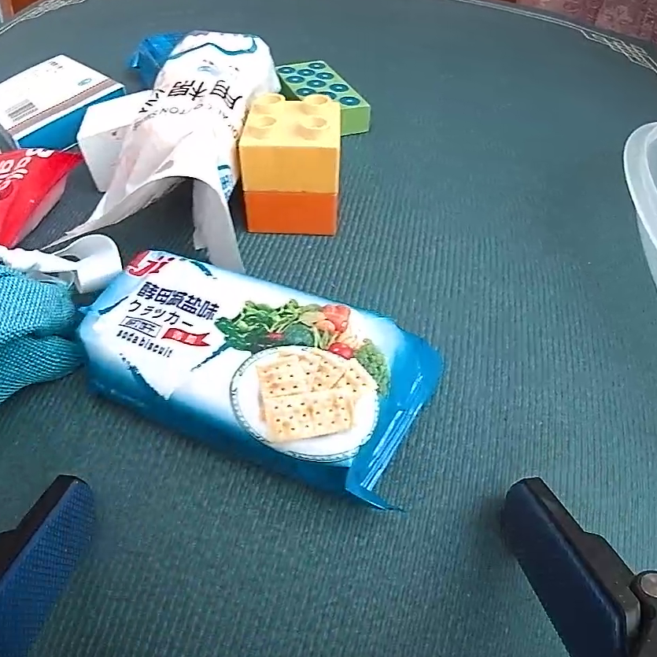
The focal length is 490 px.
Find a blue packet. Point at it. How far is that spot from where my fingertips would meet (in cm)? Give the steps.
Where the fingertips would meet: pixel (302, 470), depth ≈ 12.9 cm
Blue packet: pixel (311, 388), depth ≈ 10.9 cm
Ahead = object depth − fingertip depth = 10.9 − 12.9 = -2.0 cm
Right of the fingertips ≈ 0.2 cm
Down from the fingertips ≈ -2.5 cm
Straight-line distance = √(ahead² + right² + down²) = √((-2.0)² + 0.2² + (-2.5)²) = 3.2 cm
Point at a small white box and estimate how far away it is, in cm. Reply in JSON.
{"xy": [36, 107], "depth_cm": 20.8}
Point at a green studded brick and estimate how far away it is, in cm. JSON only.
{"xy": [303, 79], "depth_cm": 21.9}
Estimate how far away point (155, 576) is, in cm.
10.3
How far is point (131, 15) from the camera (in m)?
0.356
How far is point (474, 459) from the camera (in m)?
0.120
